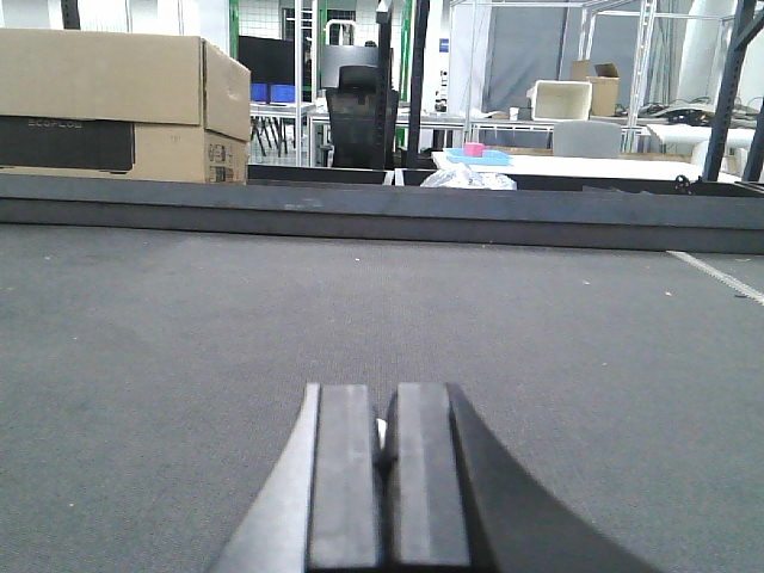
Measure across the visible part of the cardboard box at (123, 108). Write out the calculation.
Physical size ≈ 21.0 cm
Opposite edges: (120, 177), (127, 34)
Size in pixels = √((127 - 120)² + (177 - 34)²) = 143 px
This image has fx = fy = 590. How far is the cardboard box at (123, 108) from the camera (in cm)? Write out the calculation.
Depth = focal length · physical size / size in pixels = 590 · 21.0 / 143 = 86.6 cm
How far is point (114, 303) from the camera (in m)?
0.626
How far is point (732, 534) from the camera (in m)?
0.335
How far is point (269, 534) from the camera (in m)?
0.078
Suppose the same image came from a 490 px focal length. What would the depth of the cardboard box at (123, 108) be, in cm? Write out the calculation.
Depth = focal length · physical size / size in pixels = 490 · 21.0 / 143 = 72.0 cm
